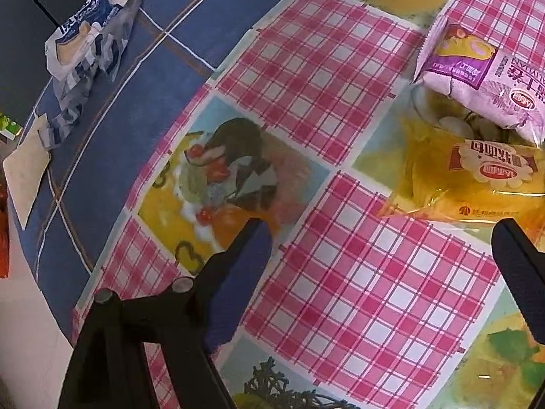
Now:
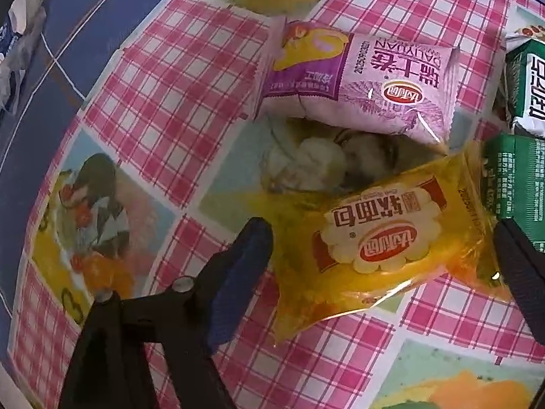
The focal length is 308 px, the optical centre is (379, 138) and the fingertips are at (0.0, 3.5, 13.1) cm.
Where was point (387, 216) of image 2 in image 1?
[502, 160]
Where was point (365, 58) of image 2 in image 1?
[504, 68]
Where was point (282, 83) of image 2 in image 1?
[442, 65]
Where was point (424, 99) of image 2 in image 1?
[535, 109]
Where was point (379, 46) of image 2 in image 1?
[514, 62]
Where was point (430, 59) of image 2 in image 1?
out of view
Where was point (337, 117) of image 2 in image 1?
[472, 101]
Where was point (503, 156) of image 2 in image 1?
out of view
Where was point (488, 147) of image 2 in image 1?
out of view
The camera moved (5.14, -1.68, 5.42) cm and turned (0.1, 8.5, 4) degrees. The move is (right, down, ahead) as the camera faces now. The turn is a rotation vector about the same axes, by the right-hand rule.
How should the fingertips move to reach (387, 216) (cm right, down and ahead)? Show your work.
In image 1: (502, 160)
Lens distortion: too large to triangulate
Depth by eye ≈ 11.7 cm
Right of the camera = (x - centre x) × depth / focal length = (387 - 379) × 11.7 / 308 = 0.3 cm
Down from the camera = (y - centre y) × depth / focal length = (216 - 138) × 11.7 / 308 = 3.0 cm
Offset = (right, down, depth) - fingertips = (0.3, 3.0, 11.7) - (0.0, 3.5, 13.1) = (0.3, -0.5, -1.4) cm
Would closing now pinch that exact spot? yes
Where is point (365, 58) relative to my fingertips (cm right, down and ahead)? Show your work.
In image 1: (504, 68)
Lens distortion: too large to triangulate
Depth by eye ≈ 14.0 cm
Right of the camera = (x - centre x) × depth / focal length = (365 - 379) × 14.0 / 308 = -0.6 cm
Down from the camera = (y - centre y) × depth / focal length = (58 - 138) × 14.0 / 308 = -3.6 cm
Offset = (right, down, depth) - fingertips = (-0.6, -3.6, 14.0) - (0.0, 3.5, 13.1) = (-0.6, -7.1, 0.9) cm
Would closing now pinch that exact spot? no
